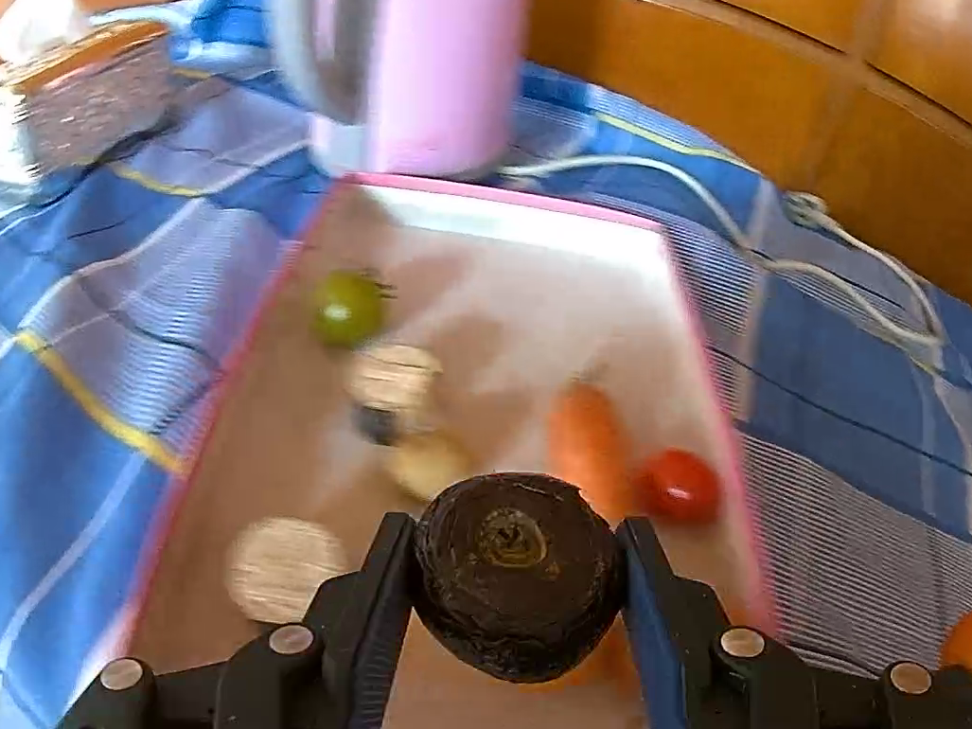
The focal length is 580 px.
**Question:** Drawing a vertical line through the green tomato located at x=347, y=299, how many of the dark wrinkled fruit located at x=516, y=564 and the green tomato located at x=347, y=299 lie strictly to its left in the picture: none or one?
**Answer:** None

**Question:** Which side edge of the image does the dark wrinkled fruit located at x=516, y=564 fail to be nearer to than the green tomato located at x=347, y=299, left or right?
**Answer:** Left

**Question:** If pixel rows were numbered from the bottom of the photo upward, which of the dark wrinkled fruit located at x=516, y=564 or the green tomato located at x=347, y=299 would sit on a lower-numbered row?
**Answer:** The dark wrinkled fruit

